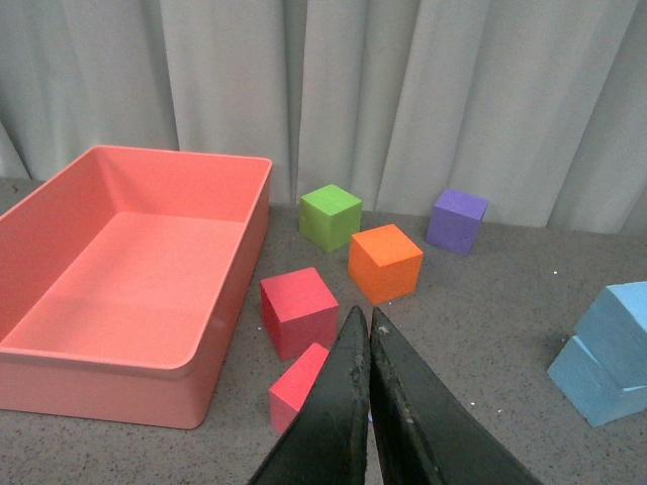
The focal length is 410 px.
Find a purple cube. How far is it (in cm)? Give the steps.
Location: (459, 211)
Opposite edges: (446, 248), (464, 193)
Apparent size = √((464 - 446)² + (248 - 193)²) = 58 px
Physical size ≈ 8.1 cm
Depth = focal length × physical size / apparent size = 410 × 8.1 / 58 = 57.3 cm
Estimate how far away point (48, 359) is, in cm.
27.0
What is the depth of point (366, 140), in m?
0.579
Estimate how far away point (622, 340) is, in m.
0.317
